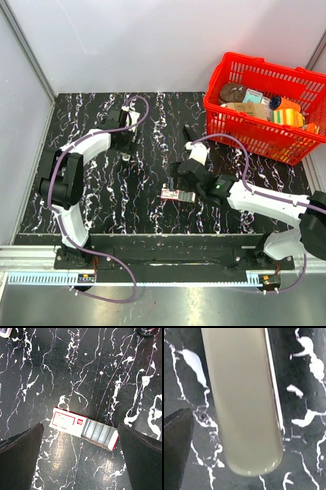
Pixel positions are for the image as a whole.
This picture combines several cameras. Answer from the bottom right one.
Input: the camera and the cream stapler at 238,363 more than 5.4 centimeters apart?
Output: yes
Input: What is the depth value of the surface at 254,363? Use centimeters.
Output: Looks like 13.2 centimeters.
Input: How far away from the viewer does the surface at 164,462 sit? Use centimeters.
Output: Roughly 11.3 centimeters.
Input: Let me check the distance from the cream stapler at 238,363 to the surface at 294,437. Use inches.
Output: Looks like 3.2 inches.
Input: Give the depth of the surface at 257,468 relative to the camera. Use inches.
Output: 5.7 inches from the camera.
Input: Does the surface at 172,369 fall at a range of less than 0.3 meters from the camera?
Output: yes
